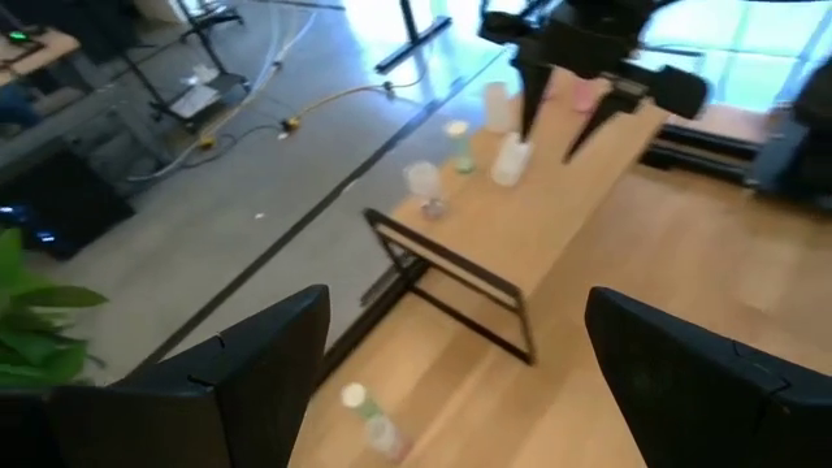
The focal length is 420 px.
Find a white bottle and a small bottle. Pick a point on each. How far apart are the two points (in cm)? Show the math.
White bottle: pixel (498, 109), depth ~ 53.2 cm
Small bottle: pixel (458, 128), depth ~ 48.0 cm
Offset in the image plane ~ 6.7 cm
Depth offset = 53.2 - 48.0 = 5.2 cm
Total distance = sqrt(offset in the image plane**2 + depth offset**2) = sqrt(6.7**2 + 5.2**2) = 8.5 cm
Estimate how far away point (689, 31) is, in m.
2.34
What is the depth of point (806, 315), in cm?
45.8
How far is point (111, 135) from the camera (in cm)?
256.3
